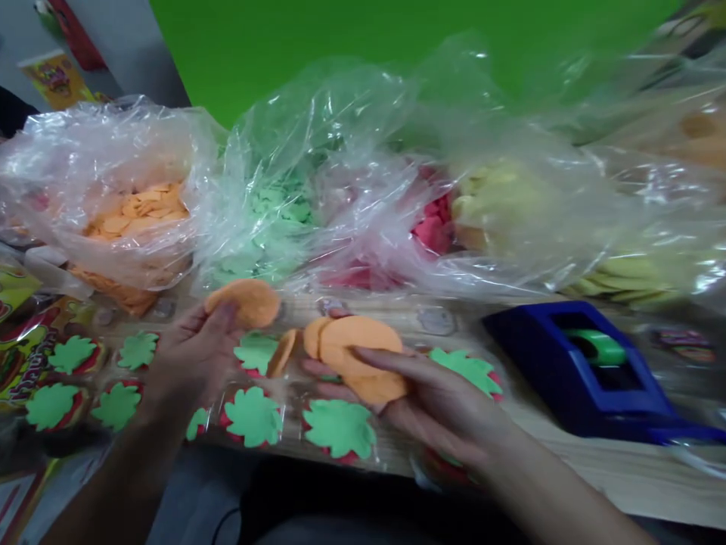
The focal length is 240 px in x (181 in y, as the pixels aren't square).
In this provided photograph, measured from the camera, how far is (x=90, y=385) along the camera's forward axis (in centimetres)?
20.1

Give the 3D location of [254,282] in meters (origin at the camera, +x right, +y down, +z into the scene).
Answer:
(-0.072, 0.010, 0.163)

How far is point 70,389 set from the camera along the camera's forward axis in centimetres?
18.5

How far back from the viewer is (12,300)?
13.3cm

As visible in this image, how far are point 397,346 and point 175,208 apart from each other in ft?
1.43

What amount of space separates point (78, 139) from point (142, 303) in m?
0.43

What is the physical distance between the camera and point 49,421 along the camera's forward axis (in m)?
0.16

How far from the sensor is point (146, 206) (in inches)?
13.24

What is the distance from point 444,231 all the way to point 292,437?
0.42m

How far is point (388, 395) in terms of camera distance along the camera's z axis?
20.9cm

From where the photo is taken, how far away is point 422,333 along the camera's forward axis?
14.87 inches

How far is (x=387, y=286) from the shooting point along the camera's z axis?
1.218ft

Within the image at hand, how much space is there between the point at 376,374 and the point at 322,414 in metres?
0.13

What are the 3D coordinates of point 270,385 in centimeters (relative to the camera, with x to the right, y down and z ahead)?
(-10.2, 18.7, 28.0)

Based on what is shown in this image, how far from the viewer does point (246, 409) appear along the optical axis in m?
0.24

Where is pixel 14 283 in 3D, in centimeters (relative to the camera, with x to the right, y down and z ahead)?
(-39.8, 1.9, 13.4)
